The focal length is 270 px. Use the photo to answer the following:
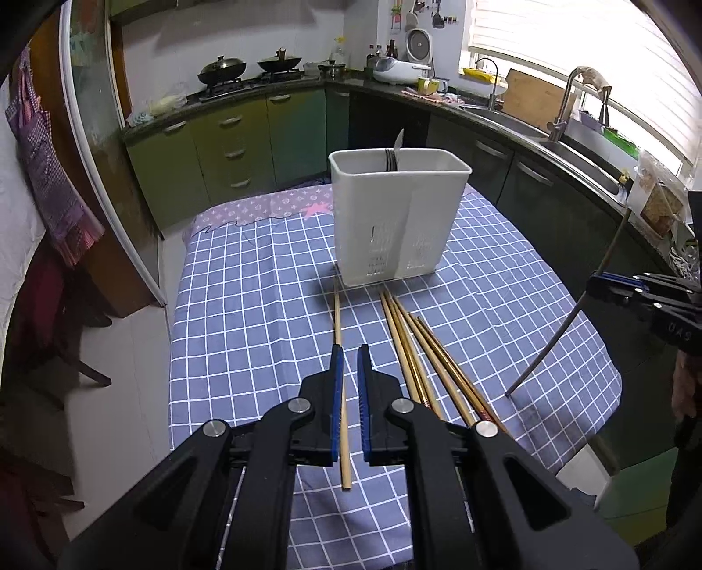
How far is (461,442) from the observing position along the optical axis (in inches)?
2.62

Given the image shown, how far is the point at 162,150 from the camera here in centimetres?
111.7

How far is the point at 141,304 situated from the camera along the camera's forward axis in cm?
113.9

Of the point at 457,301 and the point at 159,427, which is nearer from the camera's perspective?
the point at 457,301

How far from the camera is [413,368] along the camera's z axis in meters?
0.272

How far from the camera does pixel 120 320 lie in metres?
1.103

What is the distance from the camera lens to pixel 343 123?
1433mm

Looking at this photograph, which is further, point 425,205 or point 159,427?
point 159,427

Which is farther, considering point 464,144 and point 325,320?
point 464,144

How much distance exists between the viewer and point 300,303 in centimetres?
32.9

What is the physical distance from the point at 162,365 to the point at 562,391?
1.350 meters

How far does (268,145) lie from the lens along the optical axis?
150.2 centimetres

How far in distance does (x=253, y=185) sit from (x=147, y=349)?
4.025ft

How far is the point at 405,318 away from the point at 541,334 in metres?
0.199

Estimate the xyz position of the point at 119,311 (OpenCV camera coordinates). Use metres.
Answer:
(-1.244, 0.132, 1.077)

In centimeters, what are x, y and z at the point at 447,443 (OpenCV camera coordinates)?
(2.7, 4.2, 6.0)

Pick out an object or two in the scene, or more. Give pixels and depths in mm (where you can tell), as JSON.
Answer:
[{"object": "single chopstick", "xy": [345, 442]}, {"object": "brown chopstick", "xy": [561, 332]}, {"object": "sink", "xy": [578, 161]}, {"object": "fork", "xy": [389, 159], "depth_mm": 268}, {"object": "blue checked cloth", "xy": [246, 307], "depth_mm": 323}, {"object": "white utensil holder", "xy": [395, 219], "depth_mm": 274}]

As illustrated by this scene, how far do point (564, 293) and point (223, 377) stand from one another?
0.509m
